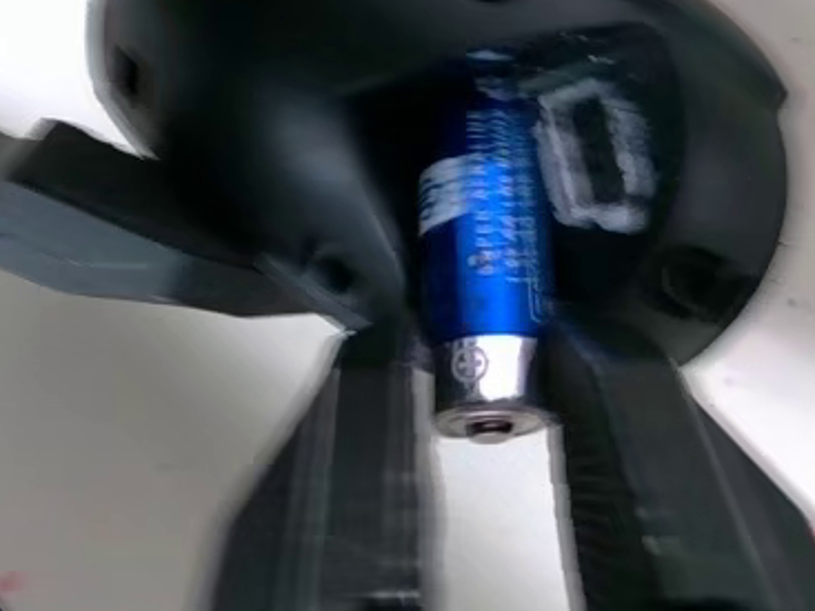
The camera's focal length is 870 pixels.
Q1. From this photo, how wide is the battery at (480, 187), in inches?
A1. I'd estimate 0.6 in.

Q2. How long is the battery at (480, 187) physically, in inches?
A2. That's around 1.7 in.

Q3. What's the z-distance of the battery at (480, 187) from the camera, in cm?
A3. It's 10.0 cm away.

